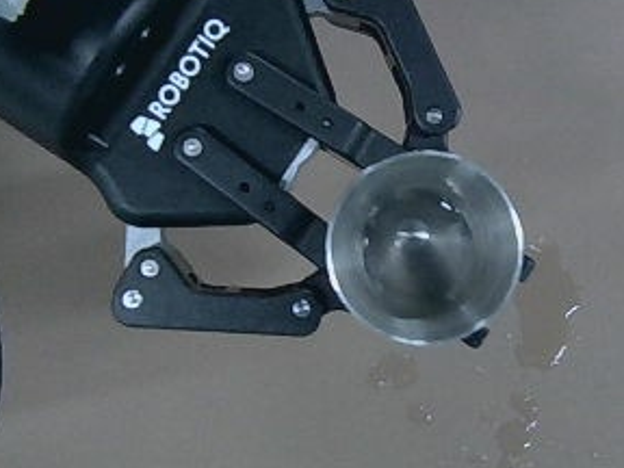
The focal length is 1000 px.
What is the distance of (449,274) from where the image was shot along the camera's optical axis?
0.889ft

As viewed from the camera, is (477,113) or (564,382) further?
(477,113)

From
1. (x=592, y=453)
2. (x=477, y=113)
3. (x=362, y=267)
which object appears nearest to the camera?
(x=362, y=267)

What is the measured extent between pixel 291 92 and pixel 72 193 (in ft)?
0.80

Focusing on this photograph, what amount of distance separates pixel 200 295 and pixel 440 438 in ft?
0.66

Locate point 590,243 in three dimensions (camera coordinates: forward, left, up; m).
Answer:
(0.479, -0.136, -0.005)

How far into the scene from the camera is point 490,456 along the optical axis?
17.87 inches

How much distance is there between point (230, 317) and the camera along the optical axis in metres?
0.29

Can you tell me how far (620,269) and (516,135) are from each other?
8.5 cm

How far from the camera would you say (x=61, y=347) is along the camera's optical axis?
19.16 inches

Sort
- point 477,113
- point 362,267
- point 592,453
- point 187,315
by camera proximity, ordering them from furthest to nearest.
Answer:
point 477,113
point 592,453
point 187,315
point 362,267

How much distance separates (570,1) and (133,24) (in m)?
0.31

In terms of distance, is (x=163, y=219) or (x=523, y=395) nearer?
(x=163, y=219)

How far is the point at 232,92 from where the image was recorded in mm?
297

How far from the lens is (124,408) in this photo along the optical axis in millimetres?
476

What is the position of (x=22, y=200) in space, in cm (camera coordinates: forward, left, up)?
(50.9, 13.9, 1.6)

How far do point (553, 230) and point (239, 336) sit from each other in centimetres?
16.0

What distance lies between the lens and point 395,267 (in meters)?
0.27

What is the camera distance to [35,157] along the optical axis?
1.691 ft

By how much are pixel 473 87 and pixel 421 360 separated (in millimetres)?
143

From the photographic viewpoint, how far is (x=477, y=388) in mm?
463

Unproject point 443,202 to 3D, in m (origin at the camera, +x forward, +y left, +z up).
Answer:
(0.266, -0.035, 0.008)
